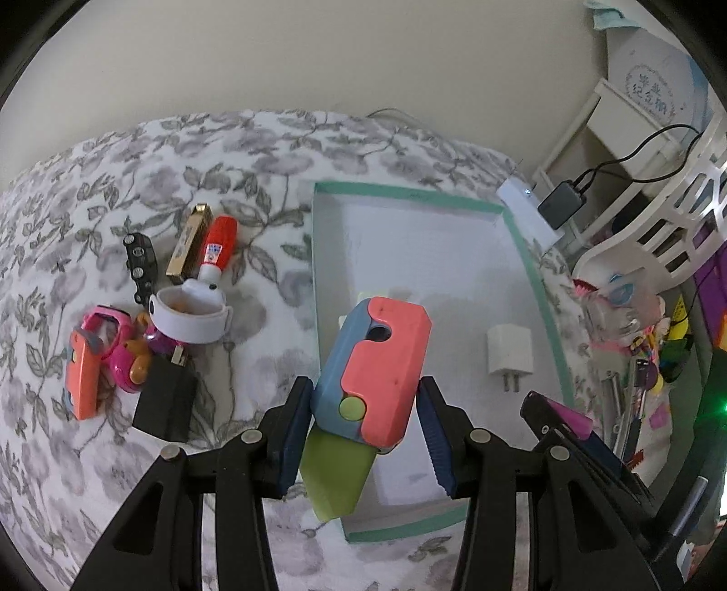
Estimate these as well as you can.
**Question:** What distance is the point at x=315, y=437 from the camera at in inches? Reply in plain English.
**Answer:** Looks like 4.1 inches.

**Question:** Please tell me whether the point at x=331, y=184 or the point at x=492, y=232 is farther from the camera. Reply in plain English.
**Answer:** The point at x=492, y=232 is farther.

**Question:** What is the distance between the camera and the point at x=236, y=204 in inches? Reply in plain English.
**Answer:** Estimated at 9.7 inches.

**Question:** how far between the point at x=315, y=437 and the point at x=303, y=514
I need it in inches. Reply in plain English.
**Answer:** I'd say 4.1 inches.

